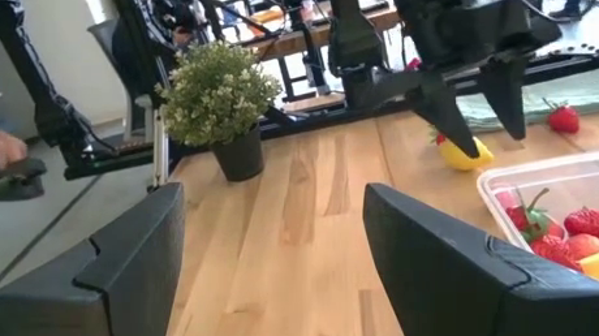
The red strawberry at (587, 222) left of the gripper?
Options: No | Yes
No
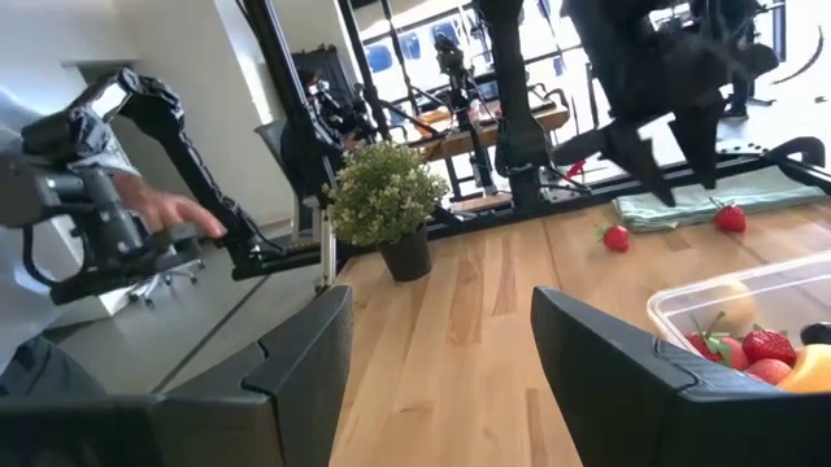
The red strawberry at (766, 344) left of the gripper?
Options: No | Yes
No
